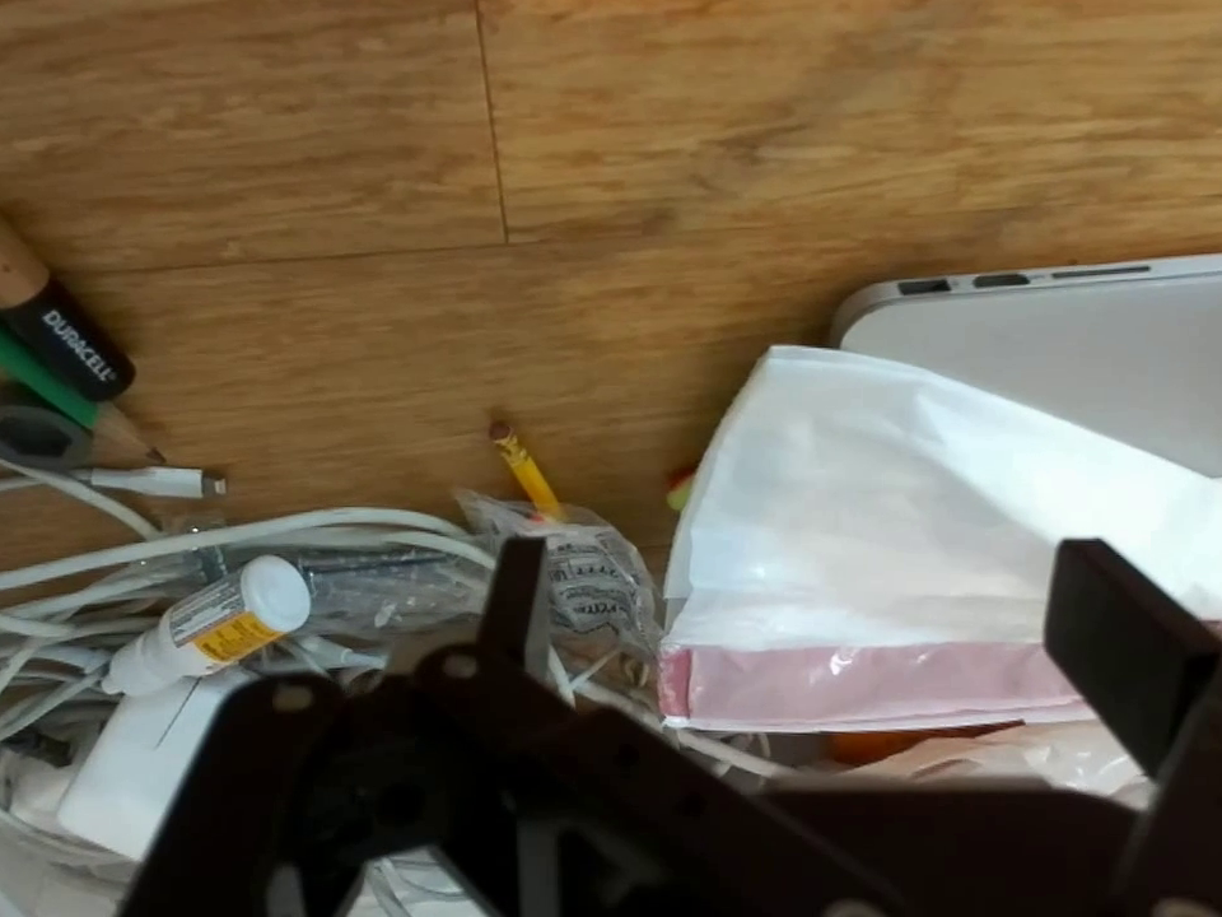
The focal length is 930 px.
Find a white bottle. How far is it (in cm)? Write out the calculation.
Position in the image: (247, 609)
Opposite edges: (184, 599), (222, 667)
Size in the image = sqrt((222 - 184)**2 + (667 - 599)**2) = 78 px
Actual size ~ 2.3 cm
Distance from the camera = focal length * actual size / size in the image = 930 * 2.3 / 78 = 27.4 cm
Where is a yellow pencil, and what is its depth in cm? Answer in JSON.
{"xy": [502, 434], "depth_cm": 26.5}
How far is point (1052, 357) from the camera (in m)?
0.25
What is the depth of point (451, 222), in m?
0.21
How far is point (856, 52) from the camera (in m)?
0.19
